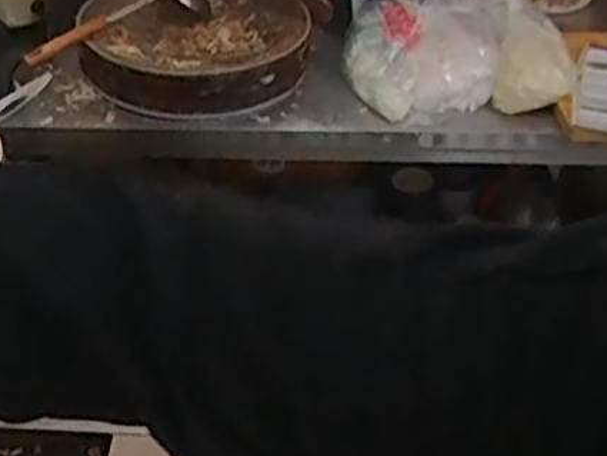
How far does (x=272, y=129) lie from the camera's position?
50.77 inches

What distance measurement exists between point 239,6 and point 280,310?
121.6 cm

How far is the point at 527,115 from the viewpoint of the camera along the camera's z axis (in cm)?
130.5

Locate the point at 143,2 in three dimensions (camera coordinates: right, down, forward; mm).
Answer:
(-255, -360, 1375)

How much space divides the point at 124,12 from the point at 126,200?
116.6cm

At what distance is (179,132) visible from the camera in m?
1.311

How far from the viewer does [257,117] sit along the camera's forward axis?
1.282 metres

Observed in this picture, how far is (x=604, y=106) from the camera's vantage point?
1254 mm

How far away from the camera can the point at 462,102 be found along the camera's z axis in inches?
51.71

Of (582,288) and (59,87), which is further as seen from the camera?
(59,87)

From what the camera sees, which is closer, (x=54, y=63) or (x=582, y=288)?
(x=582, y=288)

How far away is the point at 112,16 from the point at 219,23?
6.85 inches

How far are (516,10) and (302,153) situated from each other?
43.7 centimetres

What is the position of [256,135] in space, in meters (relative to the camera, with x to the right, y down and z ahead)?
(-0.071, -0.140, 1.298)

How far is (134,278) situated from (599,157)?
3.838 ft

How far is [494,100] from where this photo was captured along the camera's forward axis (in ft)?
4.300

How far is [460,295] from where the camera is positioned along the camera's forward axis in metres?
0.257

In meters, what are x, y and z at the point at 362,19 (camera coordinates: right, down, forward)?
(0.094, -0.335, 1.397)

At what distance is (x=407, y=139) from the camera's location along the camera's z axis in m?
1.283

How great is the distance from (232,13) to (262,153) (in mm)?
259
